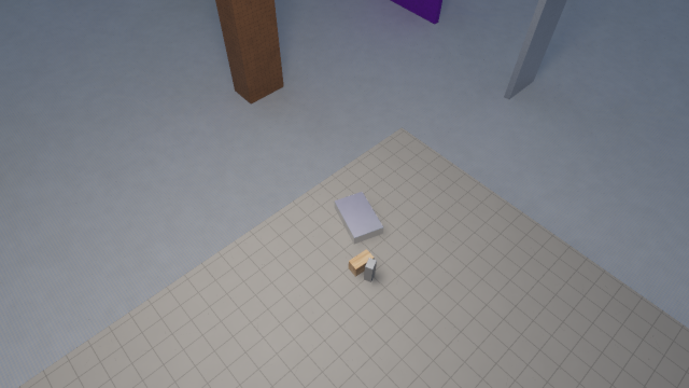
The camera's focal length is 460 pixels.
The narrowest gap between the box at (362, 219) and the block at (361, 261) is 43 millimeters.
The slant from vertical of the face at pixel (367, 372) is 90 deg.
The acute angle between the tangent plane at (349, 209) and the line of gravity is 90 deg.
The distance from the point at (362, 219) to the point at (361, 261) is 125 millimeters.
